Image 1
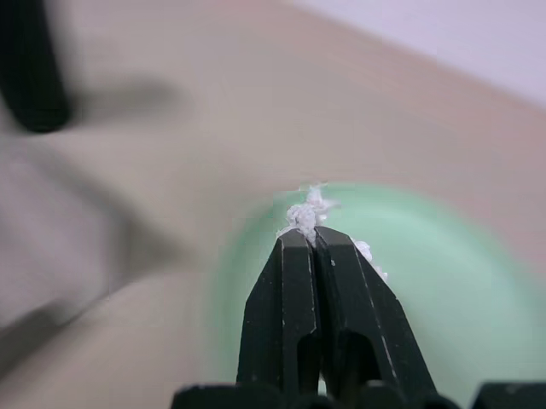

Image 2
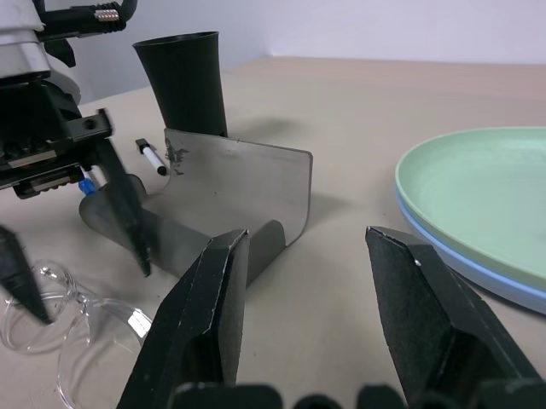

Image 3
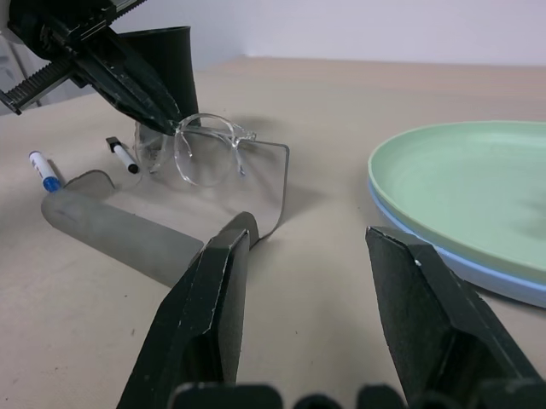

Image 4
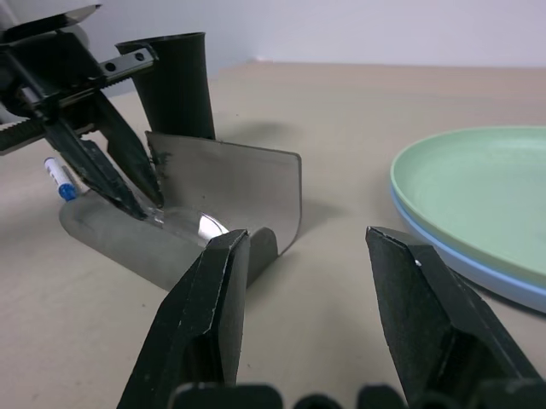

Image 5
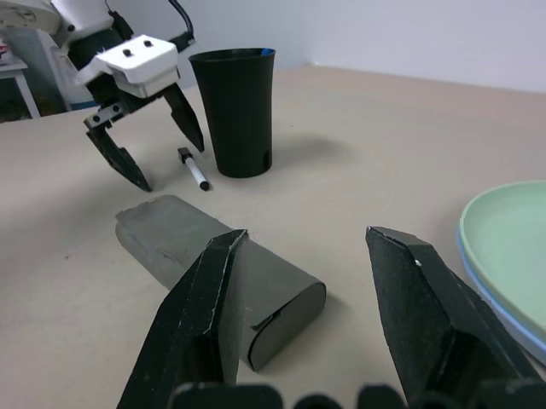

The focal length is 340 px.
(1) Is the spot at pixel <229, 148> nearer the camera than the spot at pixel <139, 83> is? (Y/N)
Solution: N
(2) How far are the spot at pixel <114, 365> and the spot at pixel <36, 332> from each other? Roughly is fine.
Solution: 6 cm
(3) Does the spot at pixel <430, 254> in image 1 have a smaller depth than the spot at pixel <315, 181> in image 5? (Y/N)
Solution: Y
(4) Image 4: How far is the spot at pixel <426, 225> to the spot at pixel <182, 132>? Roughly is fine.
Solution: 22 cm
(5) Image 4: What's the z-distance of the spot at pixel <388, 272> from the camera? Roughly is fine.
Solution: 9 cm
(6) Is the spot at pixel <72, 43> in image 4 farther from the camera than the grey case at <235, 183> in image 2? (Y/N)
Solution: N
